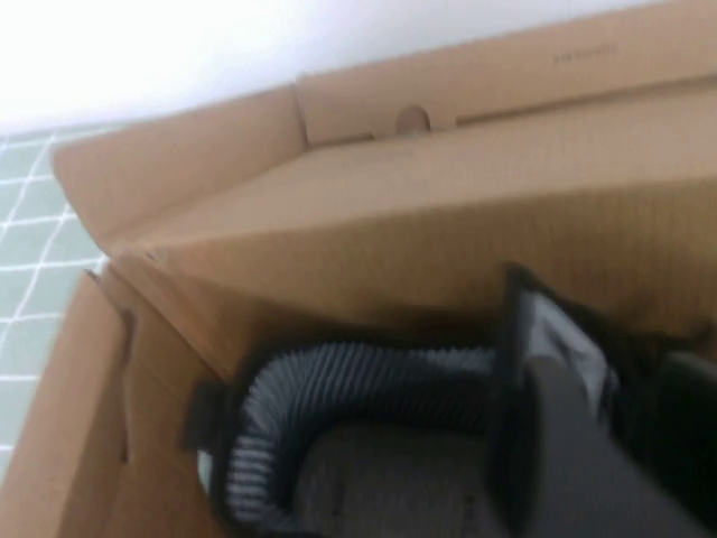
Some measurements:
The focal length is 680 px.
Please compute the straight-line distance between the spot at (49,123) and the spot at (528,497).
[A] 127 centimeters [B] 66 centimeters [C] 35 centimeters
B
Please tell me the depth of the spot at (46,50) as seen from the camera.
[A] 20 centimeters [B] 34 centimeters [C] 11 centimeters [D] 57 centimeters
D
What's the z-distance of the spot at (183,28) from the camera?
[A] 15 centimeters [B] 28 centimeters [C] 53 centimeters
C
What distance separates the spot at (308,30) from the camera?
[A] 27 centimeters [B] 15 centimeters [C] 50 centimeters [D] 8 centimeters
C
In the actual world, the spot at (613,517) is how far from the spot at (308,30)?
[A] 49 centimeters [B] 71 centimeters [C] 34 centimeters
A
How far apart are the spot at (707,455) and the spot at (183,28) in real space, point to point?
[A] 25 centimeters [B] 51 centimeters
B
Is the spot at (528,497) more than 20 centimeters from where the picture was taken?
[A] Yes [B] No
B
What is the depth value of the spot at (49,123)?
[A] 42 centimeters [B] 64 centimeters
B
